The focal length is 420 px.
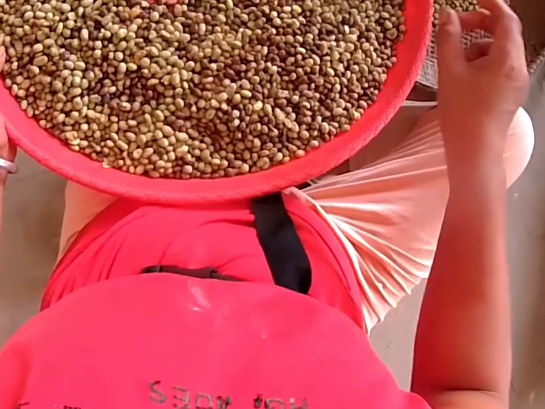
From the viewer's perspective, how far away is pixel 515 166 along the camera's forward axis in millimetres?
469

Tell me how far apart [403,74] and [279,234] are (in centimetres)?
22.8

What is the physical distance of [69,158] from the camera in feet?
1.173

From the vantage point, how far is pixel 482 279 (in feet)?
0.988

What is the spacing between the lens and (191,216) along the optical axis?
352mm

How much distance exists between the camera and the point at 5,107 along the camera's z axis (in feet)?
1.082

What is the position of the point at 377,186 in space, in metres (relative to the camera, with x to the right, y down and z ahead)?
(0.124, -0.023, 0.487)

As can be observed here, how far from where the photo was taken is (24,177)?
2.550ft

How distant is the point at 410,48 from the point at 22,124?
40.0 centimetres

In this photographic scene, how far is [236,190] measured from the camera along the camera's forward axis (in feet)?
1.257

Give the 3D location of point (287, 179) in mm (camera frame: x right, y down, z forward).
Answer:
(14, -23, 393)

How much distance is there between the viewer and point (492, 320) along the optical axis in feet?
0.971

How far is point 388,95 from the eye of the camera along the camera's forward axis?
423 millimetres

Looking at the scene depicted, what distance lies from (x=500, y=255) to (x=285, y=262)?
177mm

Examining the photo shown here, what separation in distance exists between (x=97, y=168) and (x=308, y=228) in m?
0.207

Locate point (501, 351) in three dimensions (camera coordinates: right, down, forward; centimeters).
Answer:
(19.2, 11.3, 29.5)
